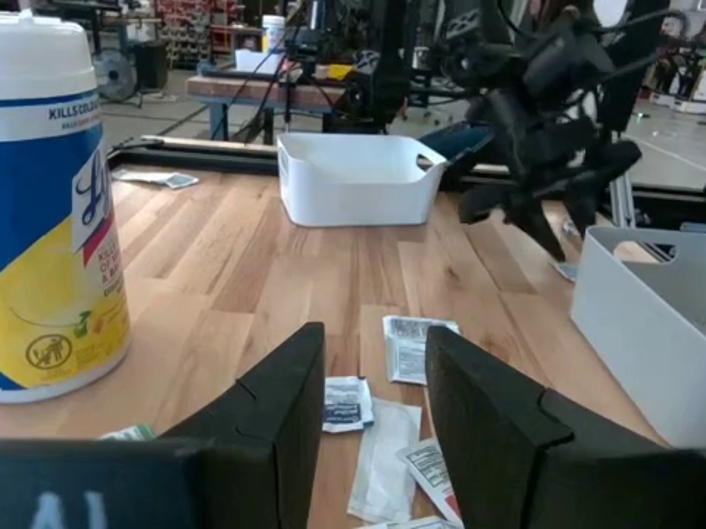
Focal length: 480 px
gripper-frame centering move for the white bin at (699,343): 19 cm to the right; 8 cm down
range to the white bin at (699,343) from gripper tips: 25 cm
